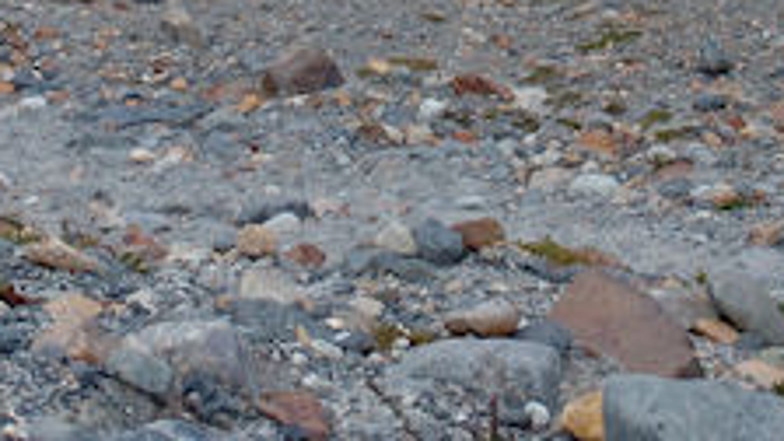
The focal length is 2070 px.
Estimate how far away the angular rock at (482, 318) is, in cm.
750.8
